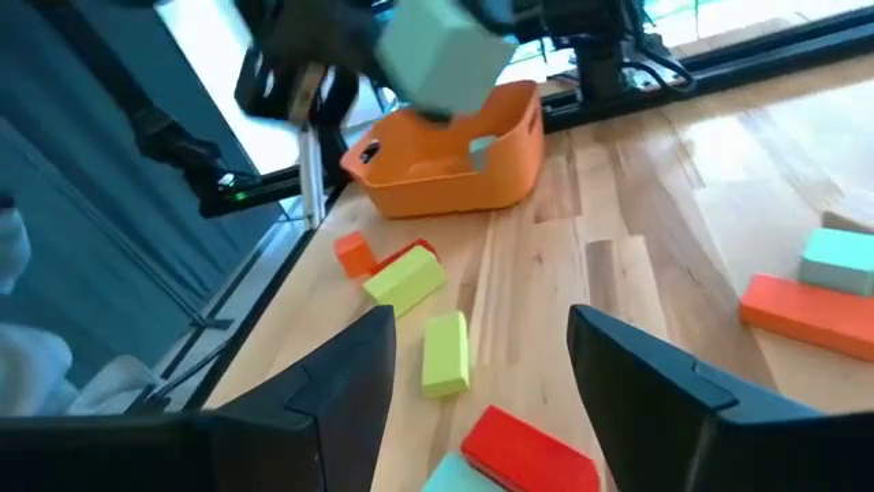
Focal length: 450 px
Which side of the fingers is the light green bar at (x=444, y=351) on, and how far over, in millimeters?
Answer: I'd say 12 millimeters to the left.
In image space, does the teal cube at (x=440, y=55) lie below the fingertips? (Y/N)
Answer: N.
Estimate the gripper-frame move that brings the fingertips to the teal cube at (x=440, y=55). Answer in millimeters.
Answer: Move 12 millimeters to the left, 63 millimeters up and 47 millimeters forward.
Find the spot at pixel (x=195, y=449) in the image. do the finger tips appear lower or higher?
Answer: In the image, the finger tips appear higher than the spot at pixel (x=195, y=449).
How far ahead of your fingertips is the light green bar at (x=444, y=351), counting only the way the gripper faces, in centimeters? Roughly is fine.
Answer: About 16 centimeters, forward only.
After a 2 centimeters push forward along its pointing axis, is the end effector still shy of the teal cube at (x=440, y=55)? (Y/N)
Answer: Y
